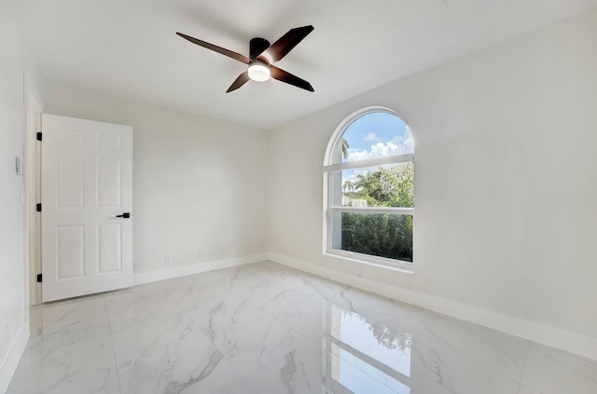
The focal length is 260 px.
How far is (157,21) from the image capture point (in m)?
1.98

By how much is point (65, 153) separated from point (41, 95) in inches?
25.7

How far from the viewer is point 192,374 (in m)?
1.66

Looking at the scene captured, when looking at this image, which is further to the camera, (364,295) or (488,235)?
(364,295)

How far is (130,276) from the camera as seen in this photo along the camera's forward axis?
3254 mm

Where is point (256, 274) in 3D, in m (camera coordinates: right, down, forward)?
(-0.62, 1.16, 3.87)

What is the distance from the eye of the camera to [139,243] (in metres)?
3.48

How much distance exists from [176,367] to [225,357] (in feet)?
1.04

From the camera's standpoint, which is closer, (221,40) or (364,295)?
(221,40)

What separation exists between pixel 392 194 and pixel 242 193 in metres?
2.53

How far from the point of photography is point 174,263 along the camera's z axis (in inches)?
148

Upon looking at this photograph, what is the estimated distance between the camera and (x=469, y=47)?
91.0 inches

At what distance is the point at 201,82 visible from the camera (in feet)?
9.66

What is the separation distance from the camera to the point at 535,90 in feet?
6.87

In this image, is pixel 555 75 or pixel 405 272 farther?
pixel 405 272

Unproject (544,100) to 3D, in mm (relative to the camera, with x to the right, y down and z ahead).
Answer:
(1966, -776, 2059)

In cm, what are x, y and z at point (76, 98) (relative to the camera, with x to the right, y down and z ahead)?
(-267, -119, 309)

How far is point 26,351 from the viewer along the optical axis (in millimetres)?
1891

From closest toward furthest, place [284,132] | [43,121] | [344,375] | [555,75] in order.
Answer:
[344,375] < [555,75] < [43,121] < [284,132]

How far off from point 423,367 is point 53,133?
414 centimetres

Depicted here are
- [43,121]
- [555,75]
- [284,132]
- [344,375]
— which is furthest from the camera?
[284,132]

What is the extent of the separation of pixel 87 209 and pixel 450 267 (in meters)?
4.03

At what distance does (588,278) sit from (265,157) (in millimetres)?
4231
